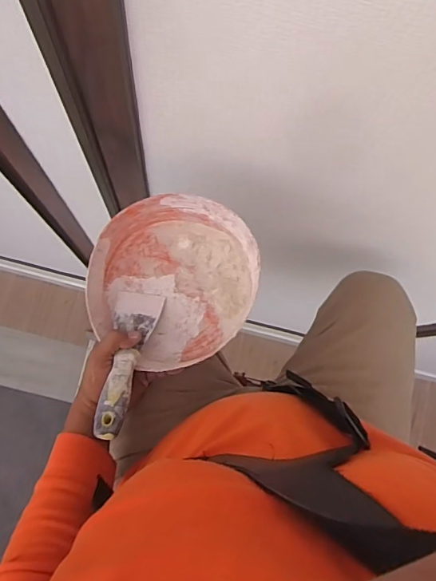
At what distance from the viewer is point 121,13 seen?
16.13 inches

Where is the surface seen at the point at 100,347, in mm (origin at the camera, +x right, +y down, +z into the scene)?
(-135, 65, 534)

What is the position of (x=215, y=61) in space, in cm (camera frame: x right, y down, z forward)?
(-0.3, -22.4, 45.5)

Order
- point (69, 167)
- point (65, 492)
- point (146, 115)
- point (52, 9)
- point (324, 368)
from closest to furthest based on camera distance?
point (52, 9) → point (65, 492) → point (146, 115) → point (324, 368) → point (69, 167)

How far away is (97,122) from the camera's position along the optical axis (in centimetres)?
64.5

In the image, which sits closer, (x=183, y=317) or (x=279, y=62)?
(x=279, y=62)

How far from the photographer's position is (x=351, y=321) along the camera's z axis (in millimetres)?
713

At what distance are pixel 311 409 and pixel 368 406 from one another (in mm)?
222

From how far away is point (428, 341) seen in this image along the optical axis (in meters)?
2.496

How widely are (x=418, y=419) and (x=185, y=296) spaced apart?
7.825 feet

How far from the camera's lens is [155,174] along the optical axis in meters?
0.737

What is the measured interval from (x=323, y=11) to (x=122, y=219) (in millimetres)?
313

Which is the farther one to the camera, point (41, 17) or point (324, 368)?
point (324, 368)

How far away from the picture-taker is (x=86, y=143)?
0.700 meters

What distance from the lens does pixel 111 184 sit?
2.765ft

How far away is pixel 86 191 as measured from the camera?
1.025m

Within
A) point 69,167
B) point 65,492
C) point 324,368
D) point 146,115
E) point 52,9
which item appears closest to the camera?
point 52,9

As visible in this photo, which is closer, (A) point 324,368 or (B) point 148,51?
(B) point 148,51

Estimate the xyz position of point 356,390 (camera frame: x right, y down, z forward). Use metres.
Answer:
(0.192, 0.139, 0.647)

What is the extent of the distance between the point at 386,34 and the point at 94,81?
330mm

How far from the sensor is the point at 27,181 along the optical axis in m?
0.949

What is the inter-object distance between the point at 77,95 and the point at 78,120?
6.0 cm

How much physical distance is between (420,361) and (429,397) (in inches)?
9.27
